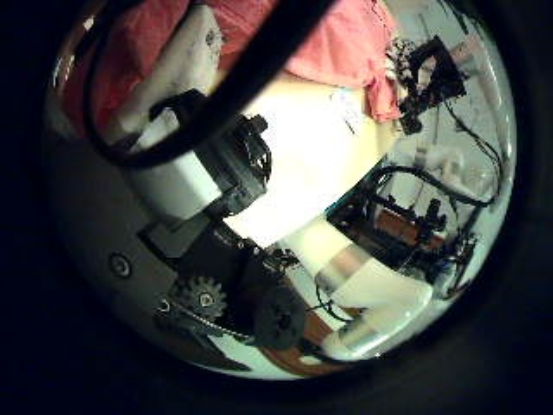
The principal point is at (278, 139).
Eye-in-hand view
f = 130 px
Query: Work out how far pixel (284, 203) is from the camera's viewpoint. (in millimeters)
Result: 169 millimeters.
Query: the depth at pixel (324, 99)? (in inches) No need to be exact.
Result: 7 inches.
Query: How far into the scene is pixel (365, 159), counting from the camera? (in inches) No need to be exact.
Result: 10 inches.
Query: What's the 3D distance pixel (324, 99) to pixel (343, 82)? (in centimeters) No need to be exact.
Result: 5 centimeters.
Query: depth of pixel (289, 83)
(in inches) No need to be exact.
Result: 5 inches.
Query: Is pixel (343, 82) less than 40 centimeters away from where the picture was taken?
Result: Yep.
